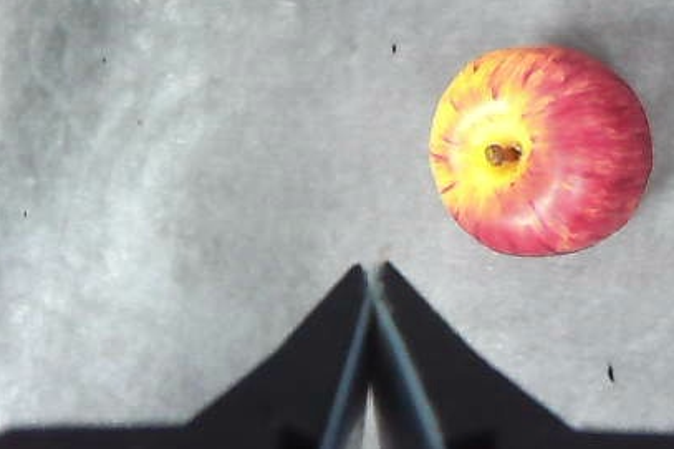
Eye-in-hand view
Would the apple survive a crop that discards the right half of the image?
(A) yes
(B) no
(B)
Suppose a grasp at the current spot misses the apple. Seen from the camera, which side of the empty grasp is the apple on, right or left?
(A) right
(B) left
(A)
